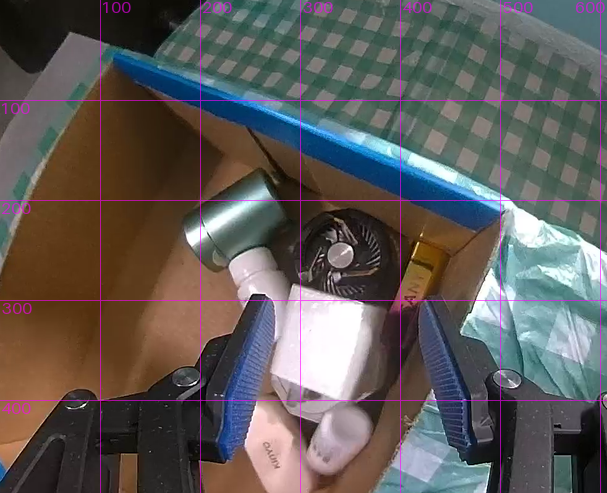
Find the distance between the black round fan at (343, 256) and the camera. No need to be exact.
218 mm
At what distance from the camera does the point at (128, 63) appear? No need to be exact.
180 mm
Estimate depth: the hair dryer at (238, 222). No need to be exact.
224 mm
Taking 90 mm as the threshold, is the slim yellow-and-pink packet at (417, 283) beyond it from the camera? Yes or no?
yes
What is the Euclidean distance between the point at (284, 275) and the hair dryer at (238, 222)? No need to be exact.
42 mm
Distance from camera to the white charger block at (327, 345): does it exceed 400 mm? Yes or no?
no
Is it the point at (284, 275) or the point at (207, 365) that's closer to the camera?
the point at (207, 365)
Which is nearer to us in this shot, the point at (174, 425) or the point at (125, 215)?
the point at (174, 425)
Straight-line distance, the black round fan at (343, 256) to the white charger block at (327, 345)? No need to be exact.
57 mm
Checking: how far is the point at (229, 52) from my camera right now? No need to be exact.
728 mm
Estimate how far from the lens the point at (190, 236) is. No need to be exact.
226 mm
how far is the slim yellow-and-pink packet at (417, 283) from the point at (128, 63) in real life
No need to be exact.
213 mm
